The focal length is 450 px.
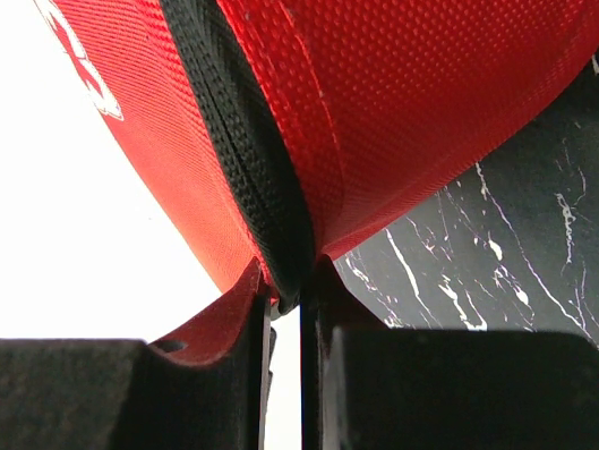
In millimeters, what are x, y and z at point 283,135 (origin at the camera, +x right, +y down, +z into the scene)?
(-3, -15, 77)

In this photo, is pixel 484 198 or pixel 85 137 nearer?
pixel 484 198

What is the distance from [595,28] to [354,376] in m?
0.10

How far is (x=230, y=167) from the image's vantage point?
86mm

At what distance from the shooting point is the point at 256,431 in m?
0.08

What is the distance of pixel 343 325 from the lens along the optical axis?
8.4 centimetres

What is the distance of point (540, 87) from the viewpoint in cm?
9.8

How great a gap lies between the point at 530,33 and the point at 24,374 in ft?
0.32

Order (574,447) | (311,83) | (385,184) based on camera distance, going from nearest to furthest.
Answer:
(574,447)
(311,83)
(385,184)

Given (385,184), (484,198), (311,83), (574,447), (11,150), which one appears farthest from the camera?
(11,150)

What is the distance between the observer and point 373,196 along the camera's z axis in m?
0.10

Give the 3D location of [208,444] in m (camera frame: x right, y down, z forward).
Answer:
(-0.011, 0.027, 0.056)

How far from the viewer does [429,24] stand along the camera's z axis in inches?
2.99

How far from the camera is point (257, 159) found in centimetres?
8.1

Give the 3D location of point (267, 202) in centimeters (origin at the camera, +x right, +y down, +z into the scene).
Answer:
(-0.6, -0.4, 8.7)

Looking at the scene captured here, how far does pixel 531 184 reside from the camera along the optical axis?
14.1 centimetres

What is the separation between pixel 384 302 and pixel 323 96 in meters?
0.28

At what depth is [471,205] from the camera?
0.578ft

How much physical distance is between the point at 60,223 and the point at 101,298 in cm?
10.7

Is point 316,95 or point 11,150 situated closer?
point 316,95

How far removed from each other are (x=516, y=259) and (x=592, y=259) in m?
0.04

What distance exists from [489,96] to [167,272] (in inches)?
22.14

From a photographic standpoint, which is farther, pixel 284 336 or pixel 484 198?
pixel 284 336
